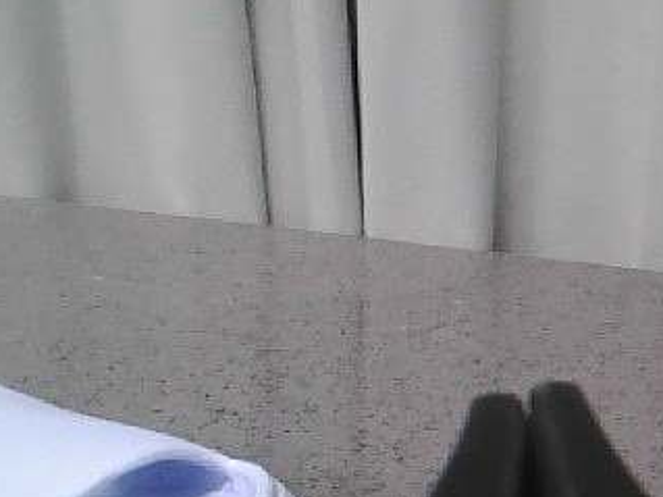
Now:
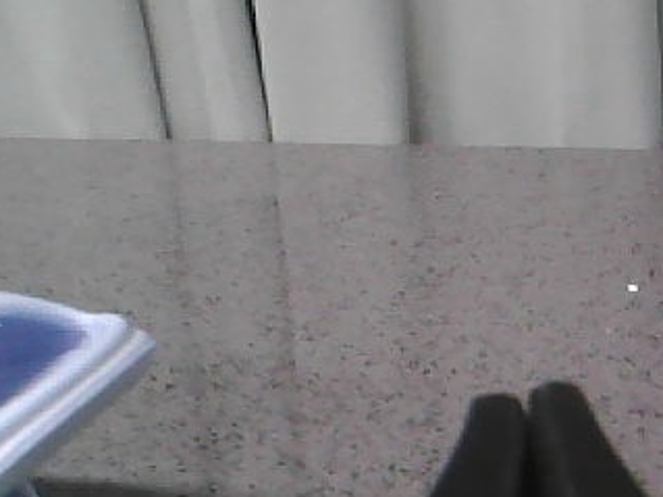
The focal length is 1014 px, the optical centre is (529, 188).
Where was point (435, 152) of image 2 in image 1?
[518, 264]
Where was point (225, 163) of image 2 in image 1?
[321, 256]
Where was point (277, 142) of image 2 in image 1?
[370, 238]
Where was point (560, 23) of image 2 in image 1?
[647, 153]
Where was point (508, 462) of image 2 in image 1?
on the gripper
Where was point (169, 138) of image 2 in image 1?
[270, 223]
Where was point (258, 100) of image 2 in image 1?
[355, 196]
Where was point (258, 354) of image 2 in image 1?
[352, 472]
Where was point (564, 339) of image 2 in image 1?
hidden
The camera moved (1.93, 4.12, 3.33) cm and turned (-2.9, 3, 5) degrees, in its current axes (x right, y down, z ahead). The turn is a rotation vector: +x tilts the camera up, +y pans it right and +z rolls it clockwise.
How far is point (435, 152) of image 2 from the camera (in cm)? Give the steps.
In image 1: (518, 264)
Lens distortion: small
Corrected for the turn = (518, 264) rotated by (2.9, -3, -5) degrees = (469, 216)
Disparity in y = 216 - 152 = 64 px
Pixels from centre = 216 - 188 = 28 px
Depth = (focal length * move down - pixels from centre * move ahead) / disparity = (1014 * 4.12 - 28 * 3.33) / 64 = (4177.68 - 93.24) / 64 = 4084.44 / 64 = 63.8 cm
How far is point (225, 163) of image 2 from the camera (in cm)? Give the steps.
In image 1: (321, 256)
Lens distortion: small
Corrected for the turn = (321, 256) rotated by (2.9, -3, -5) degrees = (270, 225)
Disparity in y = 225 - 163 = 62 px
Pixels from centre = 225 - 188 = 37 px
Depth = (focal length * move down - pixels from centre * move ahead) / disparity = (1014 * 4.12 - 37 * 3.33) / 62 = (4177.68 - 123.21) / 62 = 4054.47 / 62 = 65.4 cm
